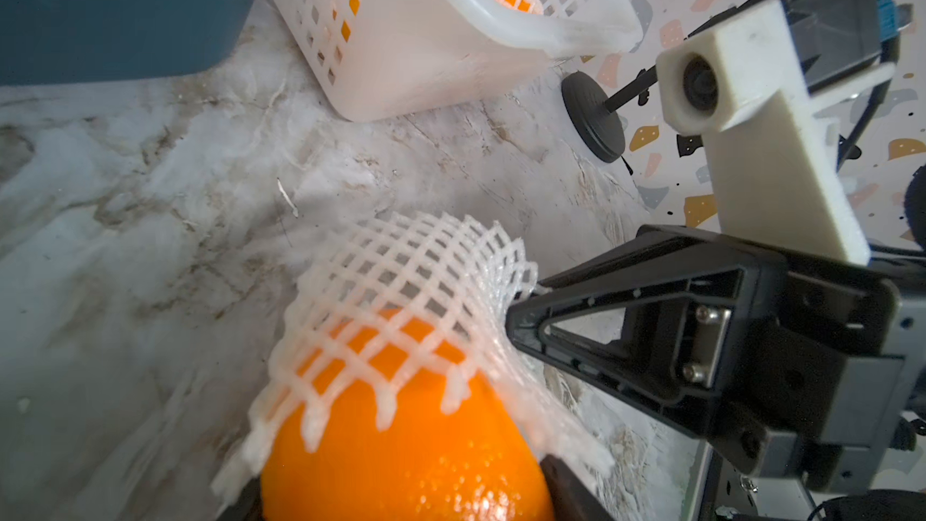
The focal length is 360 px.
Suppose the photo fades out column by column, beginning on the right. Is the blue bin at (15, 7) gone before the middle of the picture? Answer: No.
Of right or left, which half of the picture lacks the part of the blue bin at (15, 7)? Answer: Right.
